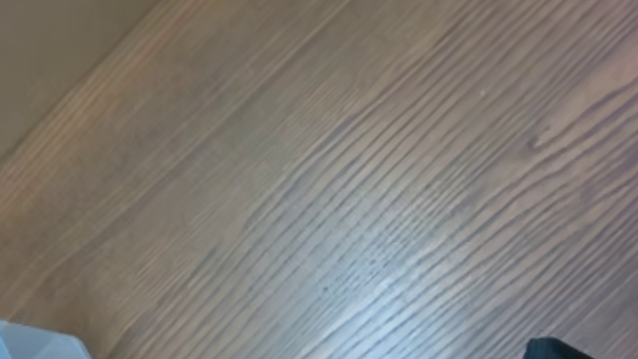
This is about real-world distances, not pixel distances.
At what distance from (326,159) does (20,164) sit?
34.3cm

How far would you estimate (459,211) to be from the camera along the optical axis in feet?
1.508

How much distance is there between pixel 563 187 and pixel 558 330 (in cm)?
10.4

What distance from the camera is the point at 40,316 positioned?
1.720 ft

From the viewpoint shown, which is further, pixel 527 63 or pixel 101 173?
pixel 101 173

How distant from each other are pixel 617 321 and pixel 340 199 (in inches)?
8.33

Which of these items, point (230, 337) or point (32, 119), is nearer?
point (230, 337)

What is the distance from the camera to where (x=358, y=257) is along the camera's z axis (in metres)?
0.468

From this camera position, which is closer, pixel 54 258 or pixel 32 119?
pixel 54 258

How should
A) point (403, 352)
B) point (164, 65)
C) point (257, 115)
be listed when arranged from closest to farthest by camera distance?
point (403, 352) → point (257, 115) → point (164, 65)

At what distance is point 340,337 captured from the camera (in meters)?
0.454

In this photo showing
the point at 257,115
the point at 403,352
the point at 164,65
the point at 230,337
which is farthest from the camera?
the point at 164,65

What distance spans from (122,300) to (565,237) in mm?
371

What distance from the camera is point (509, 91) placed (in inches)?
18.72

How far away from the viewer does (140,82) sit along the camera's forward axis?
0.569 metres

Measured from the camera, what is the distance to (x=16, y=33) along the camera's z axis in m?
0.497

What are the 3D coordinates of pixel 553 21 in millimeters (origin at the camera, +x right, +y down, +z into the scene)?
(188, -128, 483)

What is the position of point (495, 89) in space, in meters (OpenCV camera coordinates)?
(0.141, -0.073, 0.479)

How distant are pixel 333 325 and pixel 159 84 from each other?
0.965 ft

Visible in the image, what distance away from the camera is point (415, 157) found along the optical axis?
0.479 meters

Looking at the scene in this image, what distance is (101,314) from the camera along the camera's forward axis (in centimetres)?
50.9

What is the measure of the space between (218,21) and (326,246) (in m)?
0.257

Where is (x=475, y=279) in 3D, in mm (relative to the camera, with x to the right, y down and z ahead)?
(114, 74, 443)
